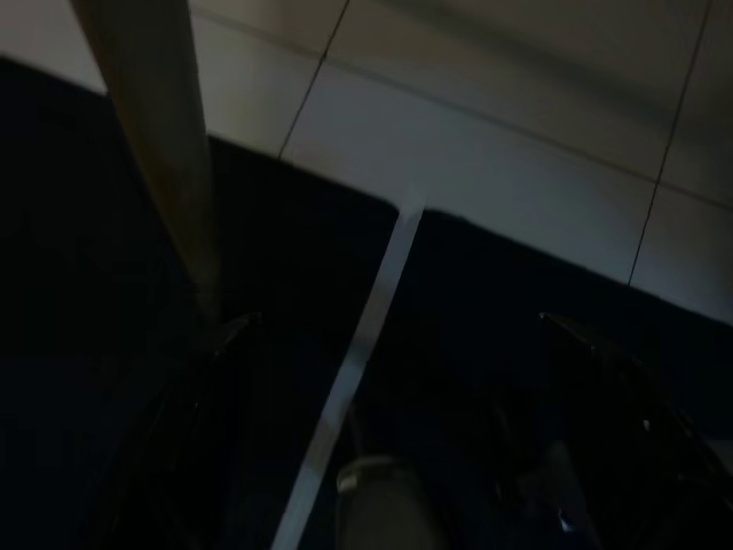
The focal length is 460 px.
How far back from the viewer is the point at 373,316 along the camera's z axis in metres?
0.562

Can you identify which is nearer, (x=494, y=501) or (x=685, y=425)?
(x=685, y=425)

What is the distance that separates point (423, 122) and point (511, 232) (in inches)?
7.35

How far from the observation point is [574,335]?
9.3cm

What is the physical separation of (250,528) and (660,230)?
641 mm

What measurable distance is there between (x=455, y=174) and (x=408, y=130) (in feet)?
0.283

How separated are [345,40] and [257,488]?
0.582m

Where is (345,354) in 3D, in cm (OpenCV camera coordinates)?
(-2.6, 9.4, 55.3)

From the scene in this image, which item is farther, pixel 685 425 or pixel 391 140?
pixel 391 140

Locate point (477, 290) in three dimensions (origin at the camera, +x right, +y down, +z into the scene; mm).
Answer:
(137, 18, 575)

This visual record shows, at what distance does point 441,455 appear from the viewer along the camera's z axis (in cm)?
54.3

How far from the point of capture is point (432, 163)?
60.2 centimetres

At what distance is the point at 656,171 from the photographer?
640 millimetres

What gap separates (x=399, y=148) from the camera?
0.602m

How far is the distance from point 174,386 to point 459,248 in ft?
1.738

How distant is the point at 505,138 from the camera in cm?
62.2

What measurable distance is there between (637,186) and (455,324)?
12.94 inches

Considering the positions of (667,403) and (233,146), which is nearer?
(667,403)

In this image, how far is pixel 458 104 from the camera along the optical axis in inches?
24.63

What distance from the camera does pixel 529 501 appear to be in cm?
53.0

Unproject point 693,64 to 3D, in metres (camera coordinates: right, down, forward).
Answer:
(0.492, -0.318, 0.688)
